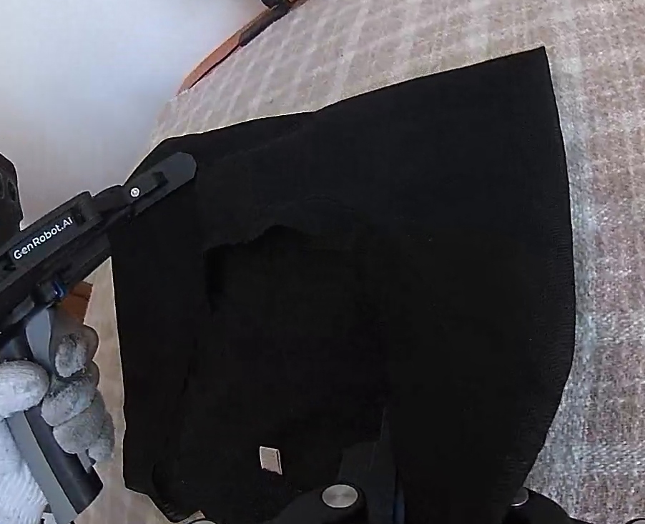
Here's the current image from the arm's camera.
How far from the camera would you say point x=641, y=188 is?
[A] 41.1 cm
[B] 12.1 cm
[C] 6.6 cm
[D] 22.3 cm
B

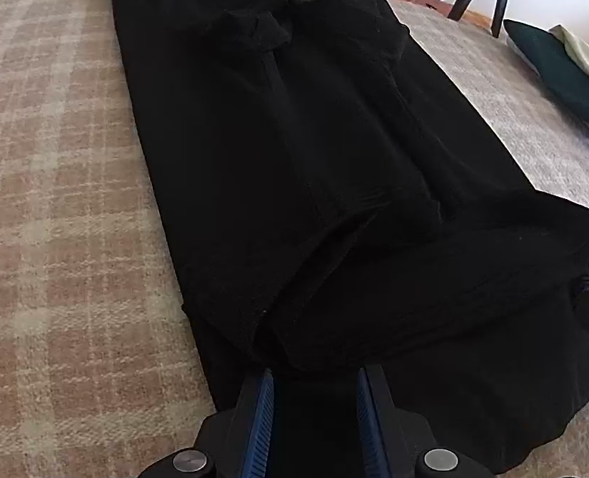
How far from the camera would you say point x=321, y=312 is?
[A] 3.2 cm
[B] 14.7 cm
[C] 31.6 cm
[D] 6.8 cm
B

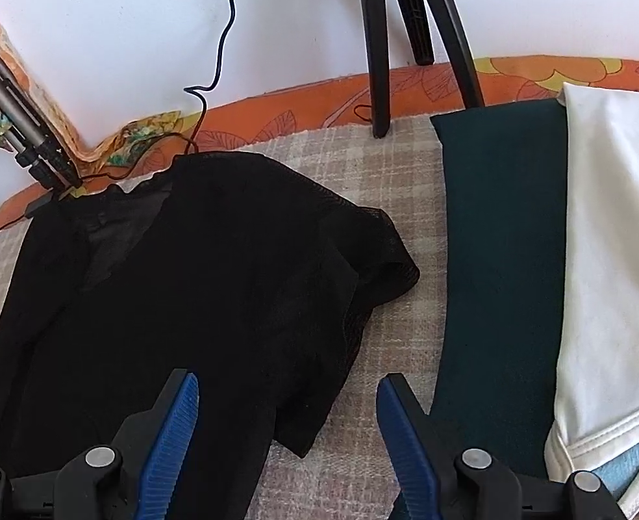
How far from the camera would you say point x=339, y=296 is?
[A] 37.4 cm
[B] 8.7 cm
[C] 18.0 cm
C

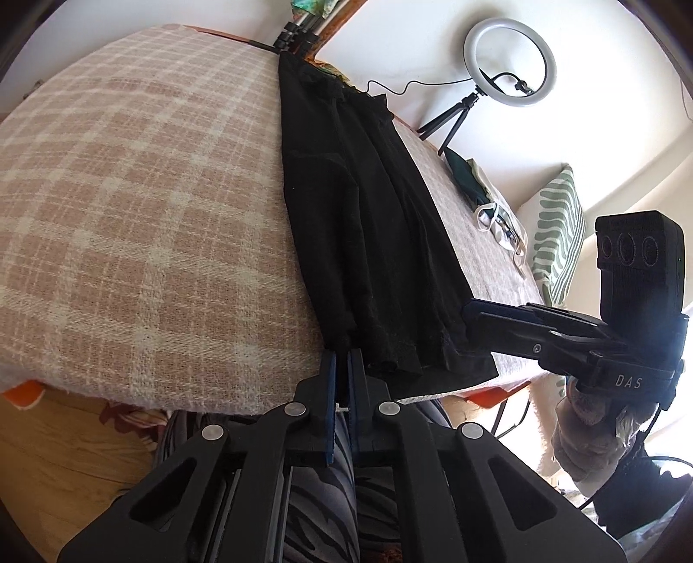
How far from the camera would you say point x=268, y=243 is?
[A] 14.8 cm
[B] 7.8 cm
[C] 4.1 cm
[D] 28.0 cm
A

